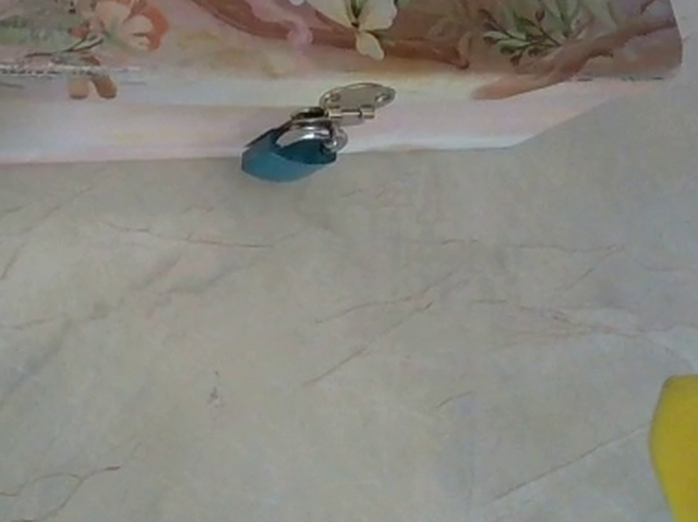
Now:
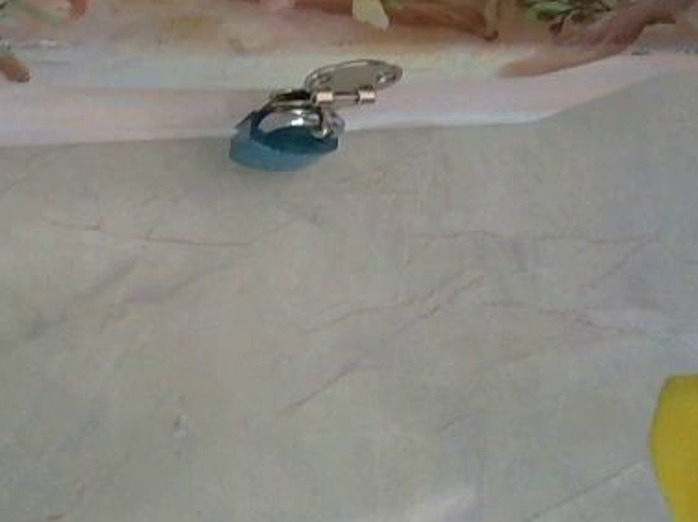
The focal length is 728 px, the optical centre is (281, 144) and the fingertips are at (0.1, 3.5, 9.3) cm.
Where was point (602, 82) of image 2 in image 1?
[561, 107]
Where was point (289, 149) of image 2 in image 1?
[299, 159]
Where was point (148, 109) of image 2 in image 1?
[192, 128]
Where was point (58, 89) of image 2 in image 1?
[134, 105]
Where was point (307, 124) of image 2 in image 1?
[318, 138]
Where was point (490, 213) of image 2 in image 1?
[475, 223]
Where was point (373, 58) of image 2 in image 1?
[373, 81]
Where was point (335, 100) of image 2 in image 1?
[342, 116]
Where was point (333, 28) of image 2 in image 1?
[341, 59]
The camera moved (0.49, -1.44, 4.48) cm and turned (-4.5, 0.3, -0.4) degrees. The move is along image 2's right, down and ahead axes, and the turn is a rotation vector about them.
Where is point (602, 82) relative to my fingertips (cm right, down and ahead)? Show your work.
In image 1: (561, 107)
Lens distortion: small
With the camera's turn undone = (561, 107) rotated by (4.5, -0.3, 0.4) degrees = (559, 51)
Shift in x = 559 − 602 = -43 px
Pixels from centre = 559 − 281 = 278 px
Depth = (focal length × move right − pixels from centre × move ahead) / shift = (728 × 0.49 − 278 × 4.48) / (-43) = (356.72 − 1245.44) / (-43) = -888.72 / (-43) = 20.7 cm
Right of the camera = (x − centre x) × depth / focal length = (602 − 281) × 20.7 / 728 = 9.1 cm
Down from the camera = (y − centre y) × depth / focal length = (82 − 144) × 20.7 / 728 = -1.8 cm
Offset = (right, down, depth) − fingertips = (9.1, -1.8, 20.7) − (0.1, 3.5, 9.3) = (9.0, -5.3, 11.4) cm
Between the fingers? no
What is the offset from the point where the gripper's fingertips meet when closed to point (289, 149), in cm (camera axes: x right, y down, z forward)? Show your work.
In image 1: (299, 159)
Lens distortion: small
With the camera's turn undone = (299, 159) rotated by (4.5, -0.3, 0.4) degrees = (295, 102)
Shift in y = 102 − 149 = -47 px
Pixels from centre = 102 − 144 = -42 px
Depth = (focal length × move down − pixels from centre × move ahead) / shift = (728 × (-1.44) − (-42) × 4.48) / (-47) = (-1048.32 − (-188.16)) / (-47) = -860.16 / (-47) = 18.3 cm
Right of the camera = (x − centre x) × depth / focal length = (289 − 281) × 18.3 / 728 = 0.2 cm
Down from the camera = (y − centre y) × depth / focal length = (149 − 144) × 18.3 / 728 = 0.1 cm
Offset = (right, down, depth) − fingertips = (0.2, 0.1, 18.3) − (0.1, 3.5, 9.3) = (0.1, -3.4, 9.0) cm
Between the fingers? no
